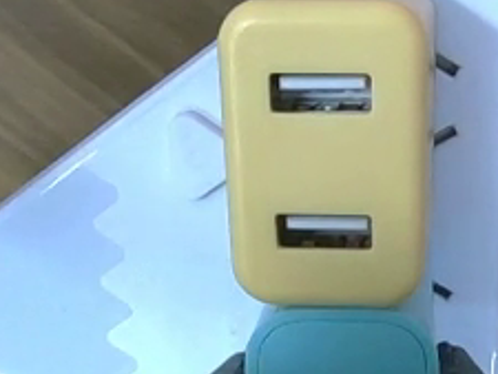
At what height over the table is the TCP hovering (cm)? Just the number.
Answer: 5.3
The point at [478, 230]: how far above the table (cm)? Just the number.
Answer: 2.5
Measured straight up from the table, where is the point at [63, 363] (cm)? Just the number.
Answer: 4.8
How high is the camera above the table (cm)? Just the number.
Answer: 17.8
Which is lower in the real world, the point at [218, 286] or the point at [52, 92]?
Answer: point at [52, 92]
